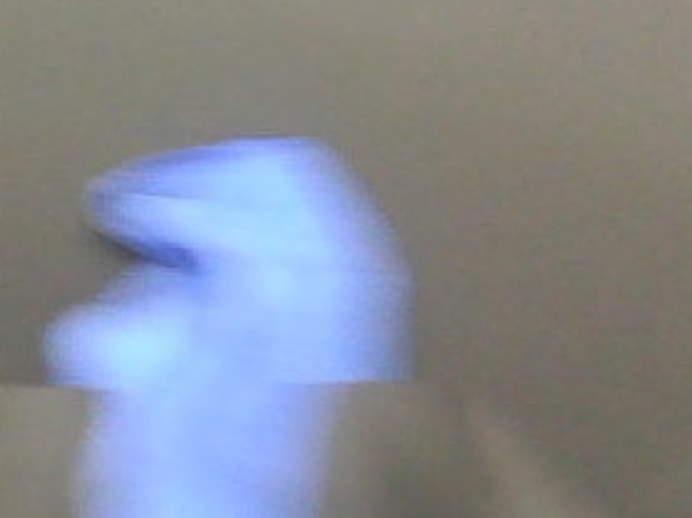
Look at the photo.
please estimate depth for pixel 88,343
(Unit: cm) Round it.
39 cm
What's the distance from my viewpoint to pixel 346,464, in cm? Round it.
11 cm
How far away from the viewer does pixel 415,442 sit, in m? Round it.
0.11 m
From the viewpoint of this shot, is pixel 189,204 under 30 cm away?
no
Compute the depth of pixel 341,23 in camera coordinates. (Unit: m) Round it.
0.50 m
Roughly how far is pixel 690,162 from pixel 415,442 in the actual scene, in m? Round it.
0.40 m
